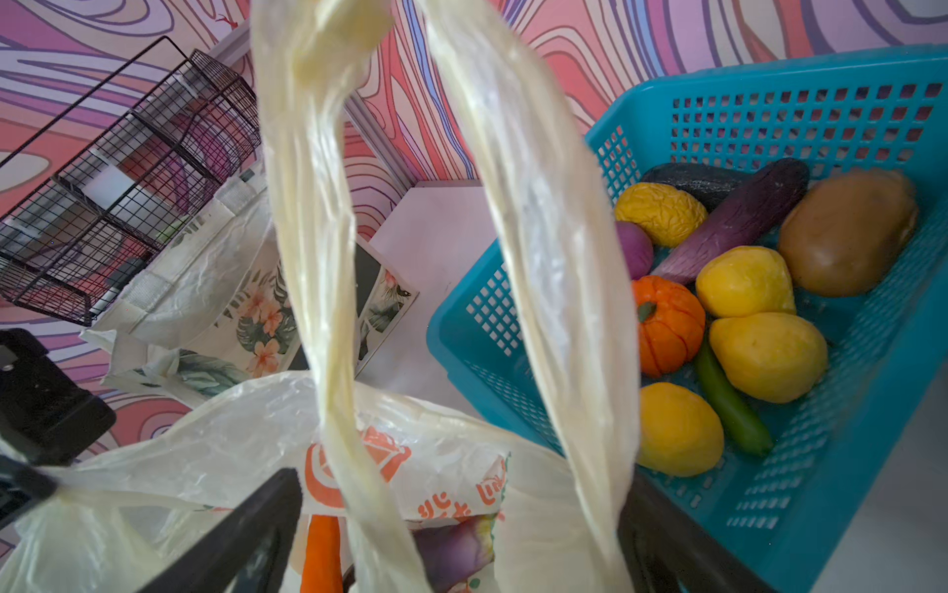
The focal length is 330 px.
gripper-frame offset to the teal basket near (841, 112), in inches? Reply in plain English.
Move 12.0 in to the right, 3.5 in up and 8.9 in forward.
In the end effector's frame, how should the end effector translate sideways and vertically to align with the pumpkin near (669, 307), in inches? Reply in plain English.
Aligning the claw with the pumpkin near (669, 307) in the end effector's frame takes 6.6 in to the right and 1.4 in down.
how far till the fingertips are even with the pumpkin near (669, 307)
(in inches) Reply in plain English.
Approx. 6.3 in.
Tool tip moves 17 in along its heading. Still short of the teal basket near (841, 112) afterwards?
No
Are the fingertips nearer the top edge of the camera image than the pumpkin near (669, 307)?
No.
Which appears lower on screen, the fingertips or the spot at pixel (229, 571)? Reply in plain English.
In the picture, the spot at pixel (229, 571) appears lower than the fingertips.
